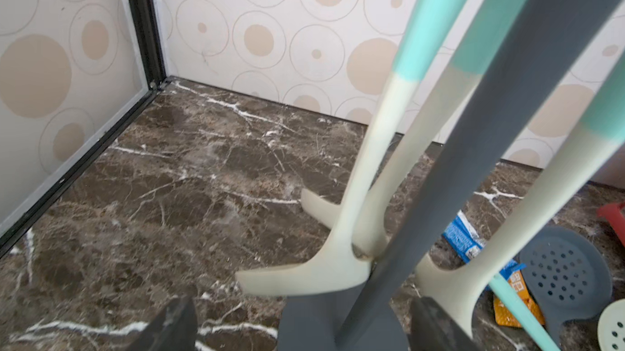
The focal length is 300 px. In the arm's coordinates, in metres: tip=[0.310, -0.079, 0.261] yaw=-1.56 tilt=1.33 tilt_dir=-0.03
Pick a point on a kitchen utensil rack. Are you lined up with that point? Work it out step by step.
Kitchen utensil rack: pixel (490, 132)
Going straight down, the gripper lands: below the picture
Error right in the picture ~ 0.058 m
Error up in the picture ~ 0.040 m
Picture right, in the arm's axes = (cos(yaw), sin(yaw)) = (cos(-1.56), sin(-1.56)) = (0.011, -1.000)
Picture up, in the arm's axes = (-sin(yaw), cos(yaw)) = (1.000, 0.011)
Move = error right * picture right + error up * picture up = 0.058 * (0.011, -1.000) + 0.040 * (1.000, 0.011) = (0.041, -0.058) m
Goal = tip + move = (0.310, -0.079) + (0.041, -0.058) = (0.351, -0.137) m
Distance to move = sqrt(0.041**2 + (-0.058)**2) = 0.071 m
Lined up (within 0.02 m)? 0.071 >= 0.02, so no
